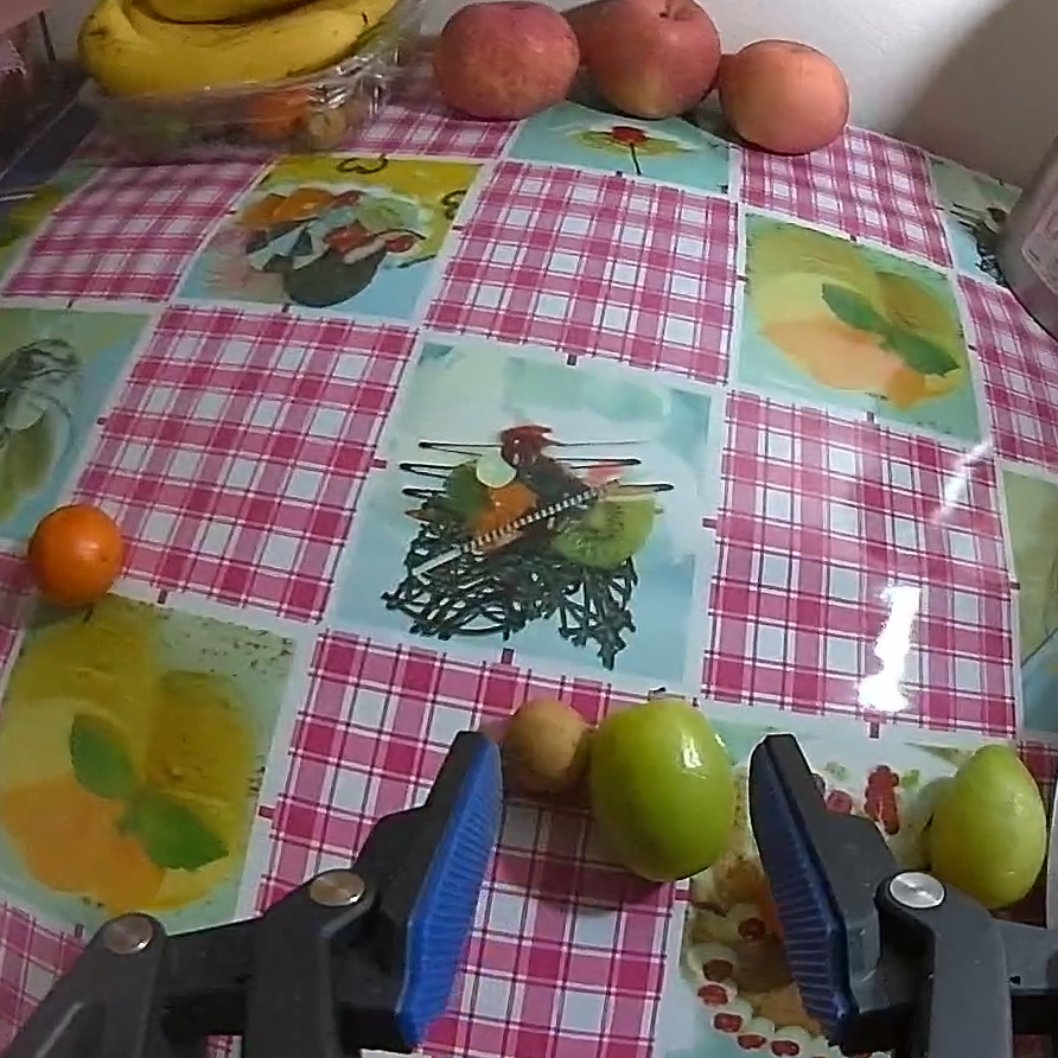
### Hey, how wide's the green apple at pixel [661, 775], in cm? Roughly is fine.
About 4 cm.

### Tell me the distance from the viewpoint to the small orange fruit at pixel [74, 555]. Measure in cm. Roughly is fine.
It's roughly 19 cm from the lens.

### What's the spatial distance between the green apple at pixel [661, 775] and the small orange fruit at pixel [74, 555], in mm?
Estimated: 196 mm.

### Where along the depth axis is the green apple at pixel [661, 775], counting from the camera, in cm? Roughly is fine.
Depth: 18 cm.

